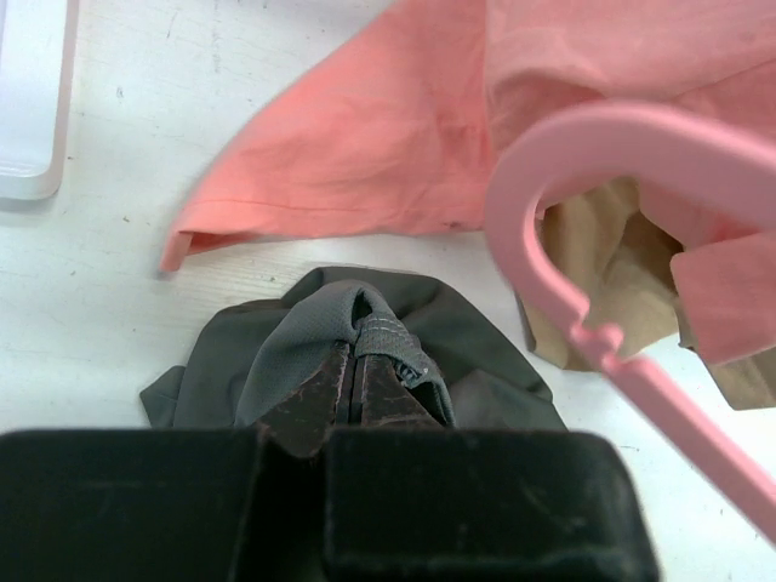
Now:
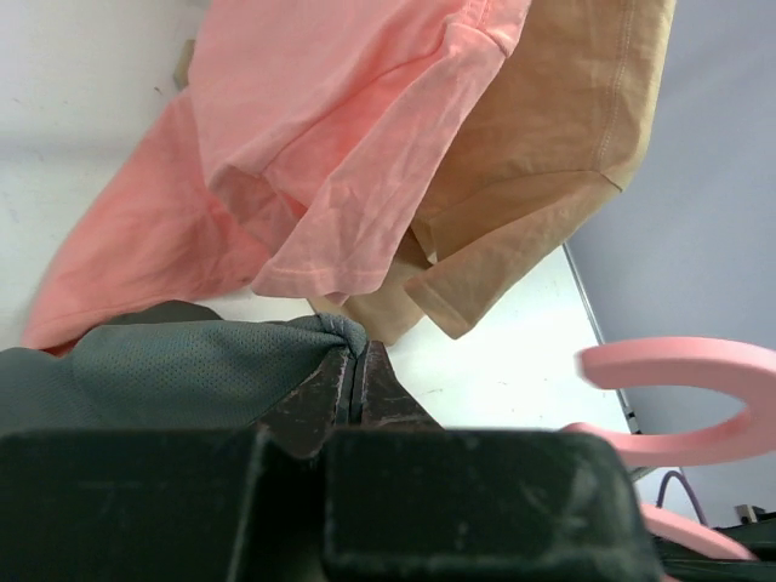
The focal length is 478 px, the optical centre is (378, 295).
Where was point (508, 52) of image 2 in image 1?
out of view
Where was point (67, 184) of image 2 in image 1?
[283, 44]
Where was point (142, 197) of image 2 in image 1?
[363, 82]
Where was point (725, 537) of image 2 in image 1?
out of view
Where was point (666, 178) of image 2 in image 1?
out of view
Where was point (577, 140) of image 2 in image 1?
out of view
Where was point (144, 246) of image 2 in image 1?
[347, 144]
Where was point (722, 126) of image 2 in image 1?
out of view
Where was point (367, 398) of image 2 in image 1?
on the gripper
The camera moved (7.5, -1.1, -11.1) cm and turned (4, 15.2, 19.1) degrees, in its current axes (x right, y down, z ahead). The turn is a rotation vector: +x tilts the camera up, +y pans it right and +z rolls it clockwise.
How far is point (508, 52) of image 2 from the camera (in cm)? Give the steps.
Match in image 1: out of view, so can't triangulate
Estimated depth ~ 19.1 cm
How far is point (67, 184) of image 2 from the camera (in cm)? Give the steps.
Match in image 1: (283, 44)
Lens distortion: small
Corrected for the turn = (283, 44) rotated by (-4, -15.2, -19.1) degrees = (66, 128)
Shift in y = 128 - 184 = -56 px
Pixels from centre = 128 - 295 = -167 px
Depth = (focal length * move down - pixels from centre * move ahead) / shift = (478 * (-1.1) - (-167) * (-11.1)) / (-56) = (-525.8 - 1853.7) / (-56) = -2379.5 / (-56) = 42.5 cm
